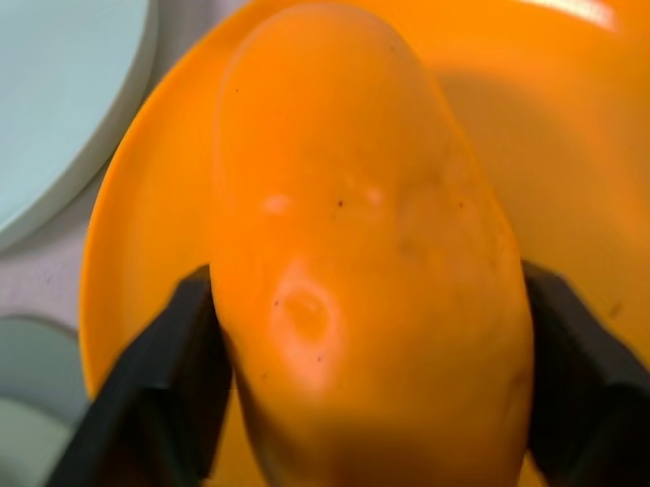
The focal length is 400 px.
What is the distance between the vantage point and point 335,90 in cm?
6.5

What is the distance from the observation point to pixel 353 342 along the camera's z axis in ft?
0.19

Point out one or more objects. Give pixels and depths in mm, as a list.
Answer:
- yellow mango [366,254]: 59 mm

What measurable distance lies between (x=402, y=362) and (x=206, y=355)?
0.112 feet

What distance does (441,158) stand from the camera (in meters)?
0.07

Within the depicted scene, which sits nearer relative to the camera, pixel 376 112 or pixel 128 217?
pixel 376 112

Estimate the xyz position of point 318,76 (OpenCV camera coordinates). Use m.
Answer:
(0.000, -0.028, 0.067)

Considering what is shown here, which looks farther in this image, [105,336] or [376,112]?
[105,336]

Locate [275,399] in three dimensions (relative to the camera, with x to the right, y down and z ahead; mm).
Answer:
(-7, 24, 61)

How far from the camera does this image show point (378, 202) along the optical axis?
61 millimetres

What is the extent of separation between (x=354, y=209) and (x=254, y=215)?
0.053 ft

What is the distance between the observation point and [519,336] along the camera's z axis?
6.3 cm

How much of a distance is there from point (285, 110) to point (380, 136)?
1.6 cm

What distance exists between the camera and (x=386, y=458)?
5.7 cm

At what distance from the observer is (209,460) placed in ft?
0.23

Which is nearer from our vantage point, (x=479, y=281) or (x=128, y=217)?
(x=479, y=281)

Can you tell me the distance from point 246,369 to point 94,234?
0.288ft

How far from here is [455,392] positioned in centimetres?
5.7
